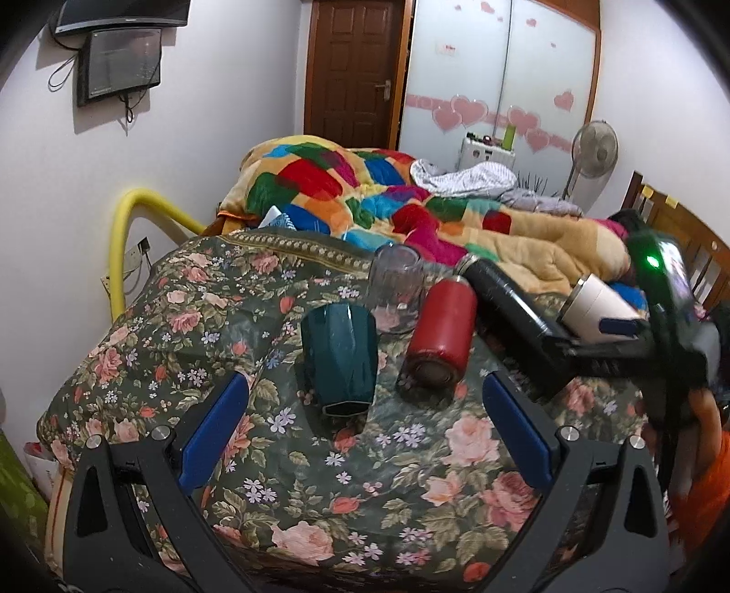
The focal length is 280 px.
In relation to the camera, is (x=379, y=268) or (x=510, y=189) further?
(x=510, y=189)

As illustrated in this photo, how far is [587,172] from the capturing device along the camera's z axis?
1.263m

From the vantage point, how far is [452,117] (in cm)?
169.7

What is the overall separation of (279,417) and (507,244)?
0.658 meters

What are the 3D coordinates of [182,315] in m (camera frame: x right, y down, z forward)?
(-0.261, 0.031, 0.340)

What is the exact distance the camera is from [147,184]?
89.8 centimetres

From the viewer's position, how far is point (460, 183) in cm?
93.2

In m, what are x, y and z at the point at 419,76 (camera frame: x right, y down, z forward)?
(0.387, -1.554, 1.539)

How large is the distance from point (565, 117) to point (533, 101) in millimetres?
298

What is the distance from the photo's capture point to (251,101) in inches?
60.65

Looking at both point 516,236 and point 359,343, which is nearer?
point 359,343

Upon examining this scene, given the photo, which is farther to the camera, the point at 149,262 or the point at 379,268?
the point at 149,262

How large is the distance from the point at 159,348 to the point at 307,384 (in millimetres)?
222

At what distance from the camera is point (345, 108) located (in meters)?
2.246

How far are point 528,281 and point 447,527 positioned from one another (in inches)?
22.17

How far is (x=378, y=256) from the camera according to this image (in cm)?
29.7

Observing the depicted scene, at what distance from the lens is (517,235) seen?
69.9 centimetres
